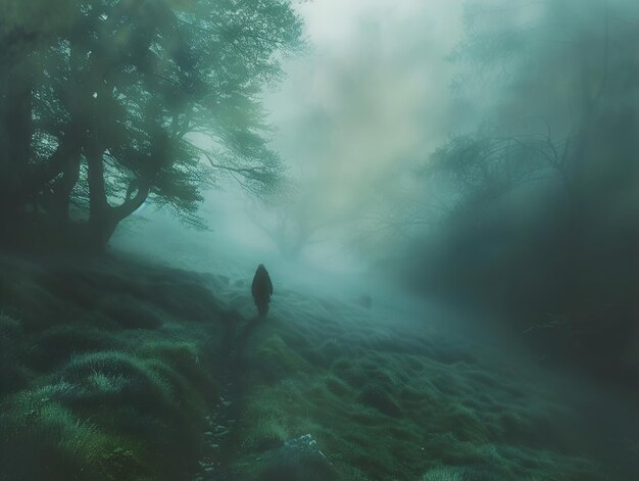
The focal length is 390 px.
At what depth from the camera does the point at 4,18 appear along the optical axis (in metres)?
11.2

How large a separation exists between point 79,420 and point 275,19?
52.5 feet

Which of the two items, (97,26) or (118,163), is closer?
(97,26)

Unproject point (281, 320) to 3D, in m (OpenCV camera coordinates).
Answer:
(-1.82, 3.79, 18.70)

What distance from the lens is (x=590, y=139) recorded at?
18.5m

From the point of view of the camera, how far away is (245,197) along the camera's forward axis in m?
49.9

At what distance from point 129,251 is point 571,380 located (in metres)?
25.3

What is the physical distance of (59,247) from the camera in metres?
16.0

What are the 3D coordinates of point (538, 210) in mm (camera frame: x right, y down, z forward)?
(12387, -1675, 22234)

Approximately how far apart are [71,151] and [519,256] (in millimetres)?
23378

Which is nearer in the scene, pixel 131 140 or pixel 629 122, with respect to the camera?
pixel 131 140

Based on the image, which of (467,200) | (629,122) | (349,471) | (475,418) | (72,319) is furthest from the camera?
(467,200)

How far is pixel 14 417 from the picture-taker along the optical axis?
5.03m

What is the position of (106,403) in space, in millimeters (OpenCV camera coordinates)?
(-3410, 2617, 6297)

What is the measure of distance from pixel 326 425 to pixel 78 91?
45.8 ft

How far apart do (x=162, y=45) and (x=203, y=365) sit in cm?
1227

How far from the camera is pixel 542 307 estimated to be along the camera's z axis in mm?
21062

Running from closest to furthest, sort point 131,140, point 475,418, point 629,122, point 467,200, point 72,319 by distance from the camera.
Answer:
point 72,319, point 475,418, point 131,140, point 629,122, point 467,200

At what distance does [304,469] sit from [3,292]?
8.34m

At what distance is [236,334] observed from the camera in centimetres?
1546

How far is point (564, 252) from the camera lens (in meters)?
18.7

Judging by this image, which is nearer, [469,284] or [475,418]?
[475,418]

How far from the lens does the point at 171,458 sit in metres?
6.12
